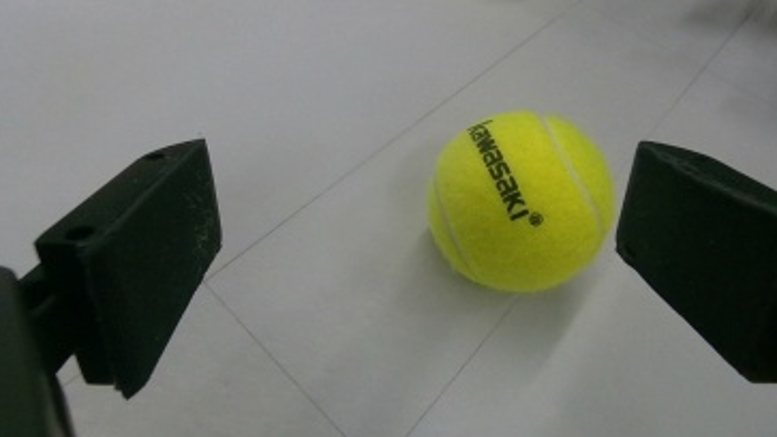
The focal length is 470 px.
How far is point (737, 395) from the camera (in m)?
0.176
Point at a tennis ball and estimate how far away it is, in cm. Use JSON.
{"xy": [521, 196], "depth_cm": 14.5}
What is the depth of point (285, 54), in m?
0.255
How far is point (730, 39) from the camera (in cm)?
32.0
